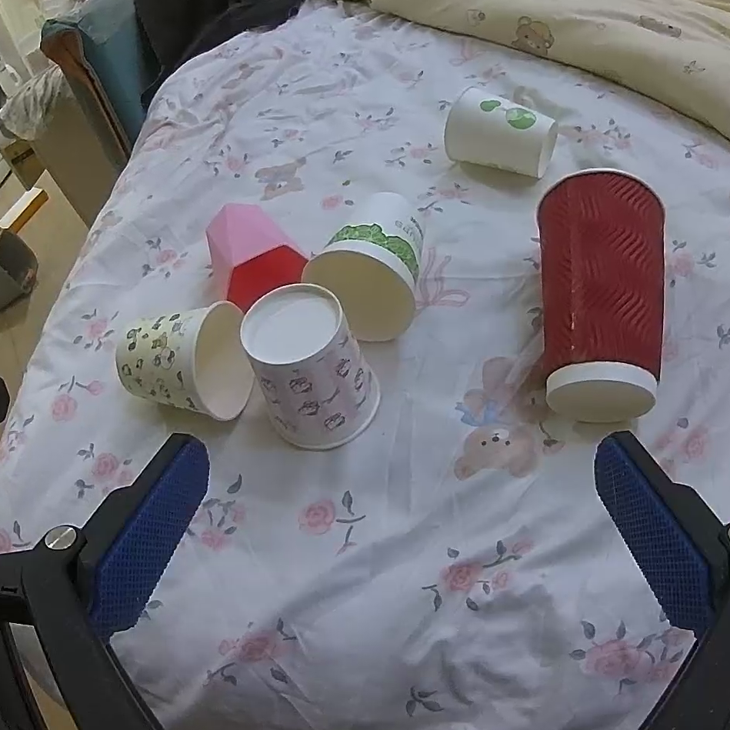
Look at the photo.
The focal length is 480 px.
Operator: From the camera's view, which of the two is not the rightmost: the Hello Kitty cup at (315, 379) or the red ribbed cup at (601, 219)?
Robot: The Hello Kitty cup
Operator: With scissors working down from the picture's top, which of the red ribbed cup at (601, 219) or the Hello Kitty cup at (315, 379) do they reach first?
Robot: The red ribbed cup
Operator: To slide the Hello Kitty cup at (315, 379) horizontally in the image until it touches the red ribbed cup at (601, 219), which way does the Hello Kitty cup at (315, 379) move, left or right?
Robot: Right
